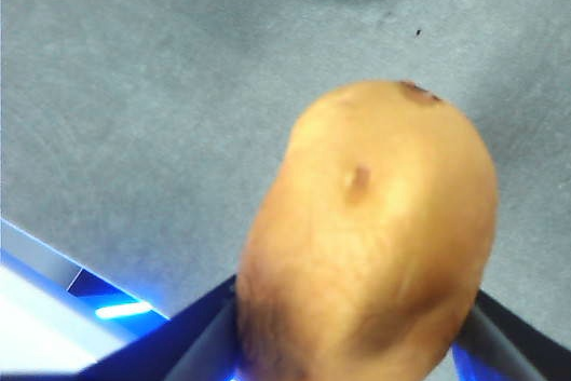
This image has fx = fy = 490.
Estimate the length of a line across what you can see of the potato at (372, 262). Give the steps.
Actual span ≈ 4.9 cm
Opposite edges: (257, 214), (472, 305)
Span in the image = √((472 - 257)² + (305 - 214)²) = 233 px
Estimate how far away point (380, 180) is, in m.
0.084
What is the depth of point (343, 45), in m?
0.342
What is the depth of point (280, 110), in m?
0.337
